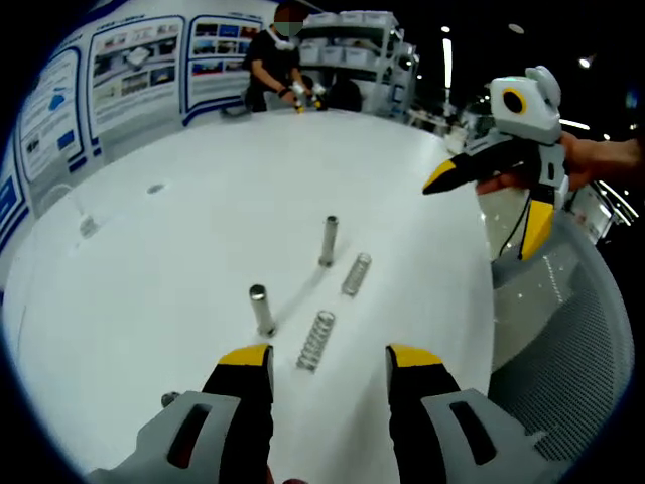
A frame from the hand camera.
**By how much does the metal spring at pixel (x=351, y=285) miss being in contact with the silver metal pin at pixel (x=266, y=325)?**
2.9 in.

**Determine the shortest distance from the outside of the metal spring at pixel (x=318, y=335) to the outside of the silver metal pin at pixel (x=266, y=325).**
1.0 in.

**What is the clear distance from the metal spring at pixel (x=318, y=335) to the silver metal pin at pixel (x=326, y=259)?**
2.2 in.

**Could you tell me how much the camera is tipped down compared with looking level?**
41 deg.

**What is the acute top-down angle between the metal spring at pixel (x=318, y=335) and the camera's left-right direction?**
70 deg.

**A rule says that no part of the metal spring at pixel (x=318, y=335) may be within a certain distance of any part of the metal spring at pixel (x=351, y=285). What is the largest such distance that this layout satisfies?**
1.1 in.

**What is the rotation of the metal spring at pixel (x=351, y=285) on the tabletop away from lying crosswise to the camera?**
63 deg.

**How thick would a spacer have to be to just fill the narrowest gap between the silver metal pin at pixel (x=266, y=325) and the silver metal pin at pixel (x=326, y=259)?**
3.4 in.

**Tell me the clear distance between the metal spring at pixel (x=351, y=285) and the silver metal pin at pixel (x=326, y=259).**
0.8 in.

